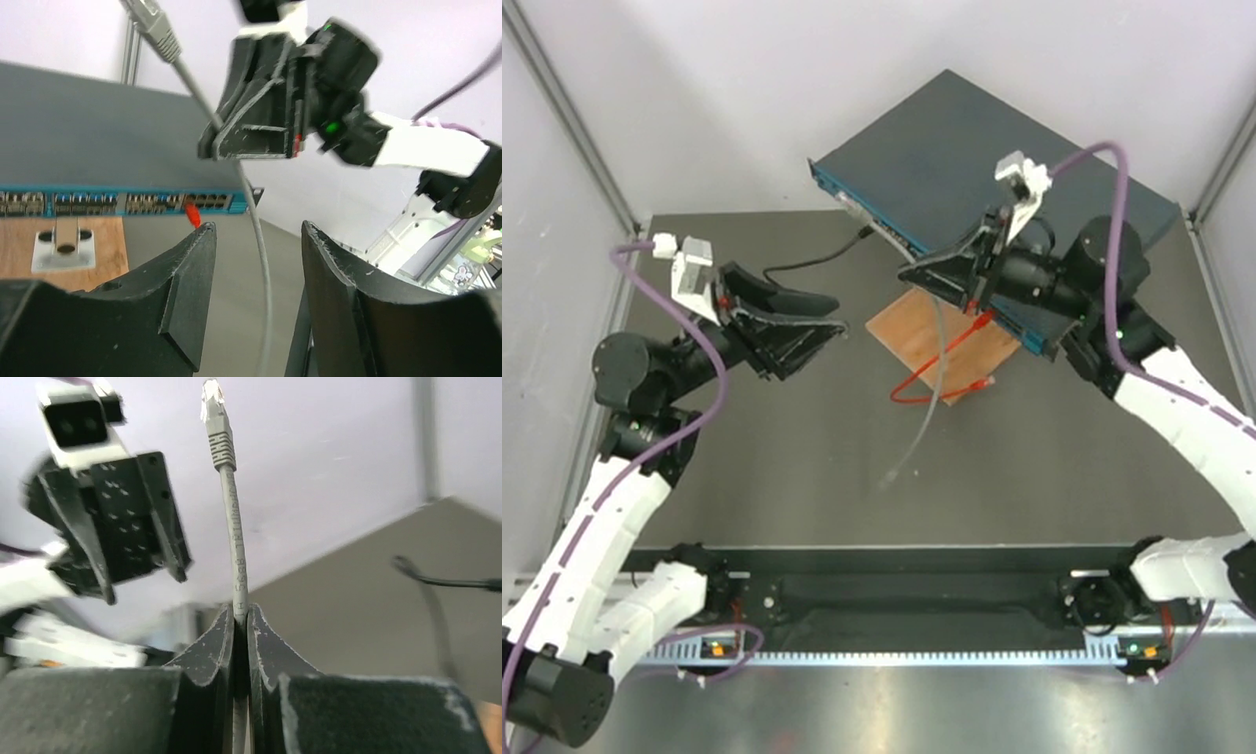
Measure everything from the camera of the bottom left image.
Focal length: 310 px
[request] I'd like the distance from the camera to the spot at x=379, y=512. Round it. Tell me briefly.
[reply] Looks like 85 cm.
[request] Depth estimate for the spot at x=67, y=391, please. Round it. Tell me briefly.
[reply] Estimated at 23 cm.
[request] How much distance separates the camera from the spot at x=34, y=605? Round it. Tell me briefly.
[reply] 51 cm, roughly.
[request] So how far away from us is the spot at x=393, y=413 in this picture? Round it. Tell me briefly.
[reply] 71 cm or so.
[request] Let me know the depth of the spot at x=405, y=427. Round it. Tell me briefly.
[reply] Somewhere near 73 cm.
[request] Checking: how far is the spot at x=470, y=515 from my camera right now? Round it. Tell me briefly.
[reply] Maybe 71 cm.
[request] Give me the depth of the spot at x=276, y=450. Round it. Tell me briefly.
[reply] 71 cm or so.
